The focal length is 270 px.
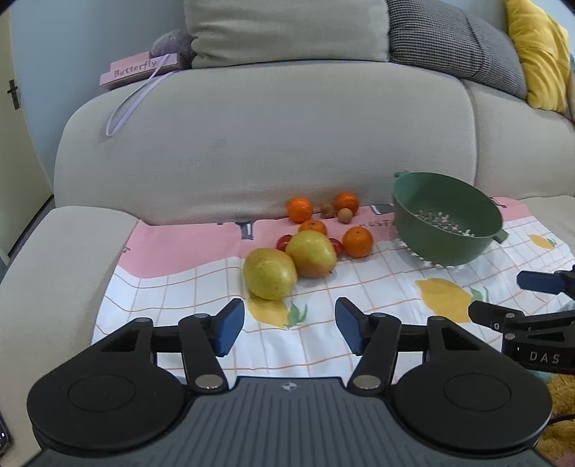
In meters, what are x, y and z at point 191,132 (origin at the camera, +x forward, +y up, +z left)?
(0.413, 0.185, 0.168)

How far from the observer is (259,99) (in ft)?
1.351

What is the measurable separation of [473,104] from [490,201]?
0.945ft

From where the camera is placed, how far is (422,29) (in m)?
0.402

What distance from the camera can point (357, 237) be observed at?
367 millimetres

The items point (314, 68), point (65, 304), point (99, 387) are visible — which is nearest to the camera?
point (99, 387)

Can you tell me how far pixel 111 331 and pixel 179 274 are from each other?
128 millimetres

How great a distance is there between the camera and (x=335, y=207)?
1.547 ft

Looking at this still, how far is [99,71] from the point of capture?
1.500ft

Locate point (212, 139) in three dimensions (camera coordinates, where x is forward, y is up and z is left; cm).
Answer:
(42.1, 17.1, 13.2)

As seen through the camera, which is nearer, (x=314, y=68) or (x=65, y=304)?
(x=65, y=304)

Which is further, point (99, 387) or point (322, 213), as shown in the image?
point (322, 213)

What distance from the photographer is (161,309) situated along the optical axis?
0.301m

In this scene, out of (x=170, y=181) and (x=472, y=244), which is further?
(x=170, y=181)

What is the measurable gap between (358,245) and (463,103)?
44.3 centimetres

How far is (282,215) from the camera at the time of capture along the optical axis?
1.587 feet

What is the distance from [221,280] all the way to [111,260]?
0.188 metres

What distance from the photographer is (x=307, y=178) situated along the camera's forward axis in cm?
46.4

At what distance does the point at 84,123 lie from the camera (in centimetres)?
38.2

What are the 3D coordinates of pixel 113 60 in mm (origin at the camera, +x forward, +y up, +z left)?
(450, 454, 446)

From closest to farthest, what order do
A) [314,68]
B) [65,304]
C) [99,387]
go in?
1. [99,387]
2. [65,304]
3. [314,68]

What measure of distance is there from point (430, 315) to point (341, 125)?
342mm

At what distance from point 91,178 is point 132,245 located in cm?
18.7
